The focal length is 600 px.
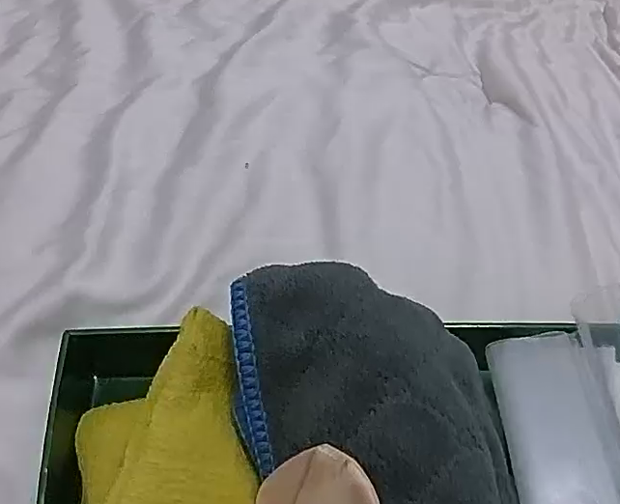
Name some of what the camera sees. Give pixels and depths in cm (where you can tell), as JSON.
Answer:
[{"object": "green tray", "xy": [50, 450], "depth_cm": 17.5}, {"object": "dark grey quilted cloth", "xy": [387, 486], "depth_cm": 15.0}, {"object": "wrinkled white bed sheet", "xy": [128, 102], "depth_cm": 32.4}, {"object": "clear zip bag", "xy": [594, 479]}]

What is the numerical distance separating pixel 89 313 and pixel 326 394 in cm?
11.1

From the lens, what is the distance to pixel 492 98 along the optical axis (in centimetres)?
35.6

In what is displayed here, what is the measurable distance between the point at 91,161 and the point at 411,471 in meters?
0.221

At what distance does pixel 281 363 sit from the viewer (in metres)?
0.175

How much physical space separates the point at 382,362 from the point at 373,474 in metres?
0.032

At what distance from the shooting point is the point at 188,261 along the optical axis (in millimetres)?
248

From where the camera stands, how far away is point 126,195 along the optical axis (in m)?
0.271

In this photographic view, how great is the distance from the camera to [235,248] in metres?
0.254

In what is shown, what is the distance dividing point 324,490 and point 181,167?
7.24 inches

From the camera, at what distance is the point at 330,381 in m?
0.169

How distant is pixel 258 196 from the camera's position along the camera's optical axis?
27.6cm

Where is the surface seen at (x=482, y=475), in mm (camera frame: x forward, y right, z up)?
(150, 48, -60)

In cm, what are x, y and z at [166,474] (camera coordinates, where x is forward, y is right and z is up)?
(16.5, -4.3, -6.5)

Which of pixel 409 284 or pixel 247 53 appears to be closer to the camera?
pixel 409 284

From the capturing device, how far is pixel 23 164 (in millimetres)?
284

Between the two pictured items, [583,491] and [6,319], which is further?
[6,319]

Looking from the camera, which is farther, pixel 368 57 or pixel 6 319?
pixel 368 57
